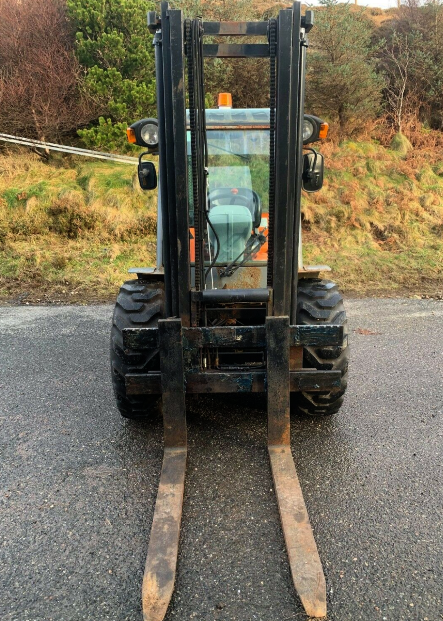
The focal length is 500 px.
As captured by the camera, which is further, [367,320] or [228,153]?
[367,320]

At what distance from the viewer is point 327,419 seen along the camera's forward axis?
158 inches

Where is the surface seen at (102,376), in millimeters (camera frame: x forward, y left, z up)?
(5035, 1214, -669)

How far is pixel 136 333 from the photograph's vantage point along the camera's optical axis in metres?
3.28

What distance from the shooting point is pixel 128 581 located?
2360 mm

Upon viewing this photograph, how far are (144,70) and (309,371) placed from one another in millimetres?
12493

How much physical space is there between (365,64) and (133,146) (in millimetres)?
8116

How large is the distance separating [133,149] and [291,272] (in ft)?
38.0

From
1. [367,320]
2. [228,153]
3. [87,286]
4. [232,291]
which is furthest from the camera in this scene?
[87,286]

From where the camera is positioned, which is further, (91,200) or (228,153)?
(91,200)

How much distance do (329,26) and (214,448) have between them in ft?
51.6

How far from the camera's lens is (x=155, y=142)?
3759mm

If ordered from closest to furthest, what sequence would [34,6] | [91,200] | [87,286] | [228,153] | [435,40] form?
[228,153]
[87,286]
[91,200]
[34,6]
[435,40]

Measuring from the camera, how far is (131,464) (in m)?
3.40

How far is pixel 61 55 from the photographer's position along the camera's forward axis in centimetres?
1341

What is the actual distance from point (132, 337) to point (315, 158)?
1.82 meters

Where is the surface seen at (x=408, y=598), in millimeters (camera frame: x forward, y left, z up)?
(2240, -853, -1310)

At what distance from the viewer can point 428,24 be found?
700 inches

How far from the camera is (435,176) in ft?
46.7

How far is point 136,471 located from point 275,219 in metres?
1.89

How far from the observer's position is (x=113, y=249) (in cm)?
1057

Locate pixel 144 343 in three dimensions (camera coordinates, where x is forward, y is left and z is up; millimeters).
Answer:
(3292, 510, -221)
